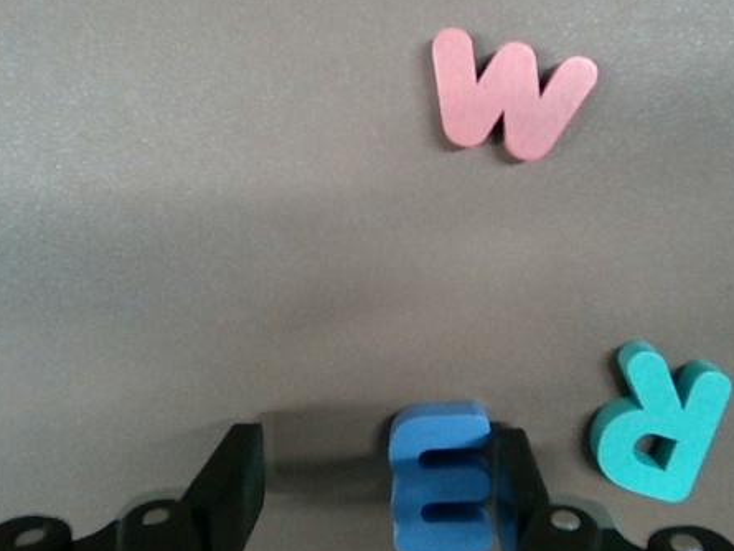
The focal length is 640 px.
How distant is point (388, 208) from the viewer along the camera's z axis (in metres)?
0.148

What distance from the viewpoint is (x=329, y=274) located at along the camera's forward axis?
0.152 meters

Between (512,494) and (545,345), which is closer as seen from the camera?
(512,494)

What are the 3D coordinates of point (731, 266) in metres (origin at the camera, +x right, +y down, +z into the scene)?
(0.086, -0.002, 0.144)

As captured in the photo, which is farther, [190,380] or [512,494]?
[190,380]

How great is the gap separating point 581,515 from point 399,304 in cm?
6.1

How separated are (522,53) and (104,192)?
0.328 feet

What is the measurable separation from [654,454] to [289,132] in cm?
11.6

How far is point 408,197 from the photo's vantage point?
0.147 m

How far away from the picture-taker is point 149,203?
152 mm

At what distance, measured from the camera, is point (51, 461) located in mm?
169

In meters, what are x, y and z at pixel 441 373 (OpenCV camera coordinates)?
(0.018, 0.024, 0.155)

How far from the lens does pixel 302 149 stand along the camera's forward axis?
0.481ft

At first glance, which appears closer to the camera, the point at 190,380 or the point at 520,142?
the point at 520,142

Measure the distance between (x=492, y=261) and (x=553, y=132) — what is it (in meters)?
0.033

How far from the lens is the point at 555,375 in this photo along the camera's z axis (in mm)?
153

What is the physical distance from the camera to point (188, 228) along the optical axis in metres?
0.153

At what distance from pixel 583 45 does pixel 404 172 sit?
1.93 inches

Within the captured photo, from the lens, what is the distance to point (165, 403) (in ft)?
0.534

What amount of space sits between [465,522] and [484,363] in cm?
3.8

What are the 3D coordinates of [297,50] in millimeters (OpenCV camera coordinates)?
(-16, -51, 142)
